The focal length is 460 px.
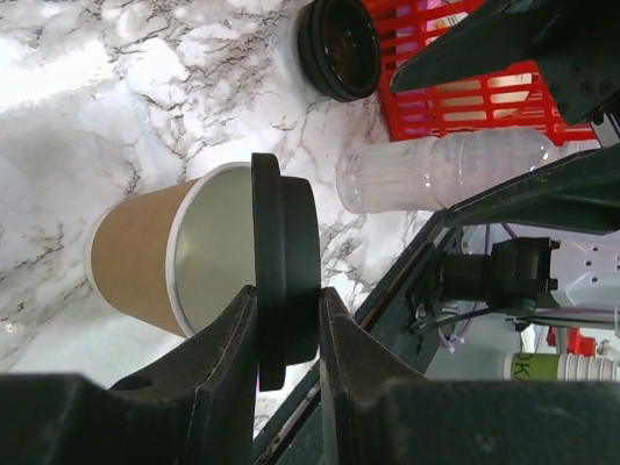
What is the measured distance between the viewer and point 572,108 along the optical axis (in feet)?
0.674

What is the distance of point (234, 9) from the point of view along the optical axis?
1.060 feet

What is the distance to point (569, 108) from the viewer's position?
8.14 inches

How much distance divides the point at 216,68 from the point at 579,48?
21.5 cm

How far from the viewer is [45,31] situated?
0.221 metres

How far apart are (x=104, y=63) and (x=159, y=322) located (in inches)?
5.80

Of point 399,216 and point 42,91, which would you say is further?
point 399,216

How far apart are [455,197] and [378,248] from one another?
0.136 meters

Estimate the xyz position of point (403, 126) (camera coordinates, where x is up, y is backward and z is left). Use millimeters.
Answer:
(114, -490, -100)

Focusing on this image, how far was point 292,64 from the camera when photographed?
1.228 feet

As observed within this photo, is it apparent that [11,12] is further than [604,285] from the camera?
No

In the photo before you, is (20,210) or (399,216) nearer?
(20,210)

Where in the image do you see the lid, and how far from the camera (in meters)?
(284, 245), 0.136 meters

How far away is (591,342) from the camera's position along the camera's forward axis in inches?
55.27

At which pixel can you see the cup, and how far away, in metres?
(137, 260), 0.187 metres

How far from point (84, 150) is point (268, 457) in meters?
0.264

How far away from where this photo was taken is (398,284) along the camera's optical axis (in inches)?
20.67

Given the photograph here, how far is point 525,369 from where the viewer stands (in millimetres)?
846

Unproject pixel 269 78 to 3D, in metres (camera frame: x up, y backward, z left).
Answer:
(0.119, -0.352, 0.031)
